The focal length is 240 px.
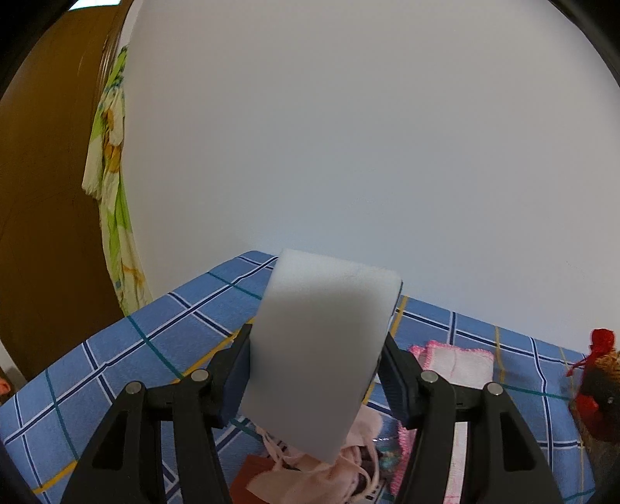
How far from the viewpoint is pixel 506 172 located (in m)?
0.219

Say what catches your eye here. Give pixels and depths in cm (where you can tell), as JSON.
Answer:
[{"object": "pink-edged white cloth", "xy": [457, 363], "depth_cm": 22.0}, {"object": "blue checked cloth", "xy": [116, 368]}, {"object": "white foam block", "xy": [322, 349], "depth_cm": 9.2}]

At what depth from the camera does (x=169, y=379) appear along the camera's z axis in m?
0.194

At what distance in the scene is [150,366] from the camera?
20.2cm

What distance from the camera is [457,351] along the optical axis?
240 mm

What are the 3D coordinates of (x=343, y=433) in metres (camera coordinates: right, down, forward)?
(0.013, 0.072, 0.084)

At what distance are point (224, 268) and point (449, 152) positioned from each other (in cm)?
41.0

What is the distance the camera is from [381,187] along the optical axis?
320mm

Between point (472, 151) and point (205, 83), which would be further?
point (205, 83)

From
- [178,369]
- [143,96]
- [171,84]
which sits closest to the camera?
[178,369]

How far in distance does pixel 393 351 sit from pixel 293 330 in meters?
0.043

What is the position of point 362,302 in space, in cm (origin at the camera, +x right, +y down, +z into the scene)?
(2.0, 1.4, 9.3)

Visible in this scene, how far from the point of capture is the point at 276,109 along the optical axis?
0.345 meters

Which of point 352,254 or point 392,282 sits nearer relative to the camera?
point 392,282

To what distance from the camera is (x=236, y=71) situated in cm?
34.3

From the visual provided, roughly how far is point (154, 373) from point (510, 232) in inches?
18.73

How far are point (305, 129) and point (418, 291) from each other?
0.317 m

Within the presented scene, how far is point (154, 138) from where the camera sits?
0.553 meters
